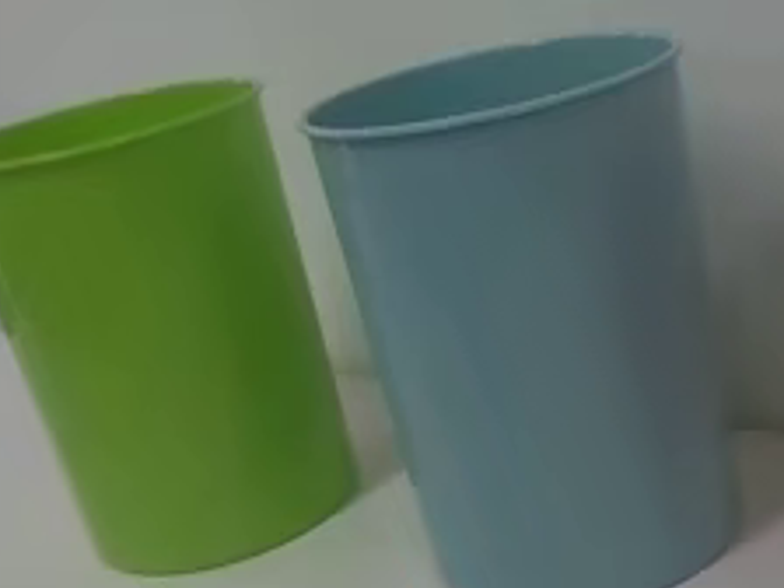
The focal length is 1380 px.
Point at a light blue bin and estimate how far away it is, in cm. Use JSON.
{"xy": [530, 285], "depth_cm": 53.8}
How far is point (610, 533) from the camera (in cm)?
58.9
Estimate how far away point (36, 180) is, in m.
0.615
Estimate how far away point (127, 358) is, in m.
0.660
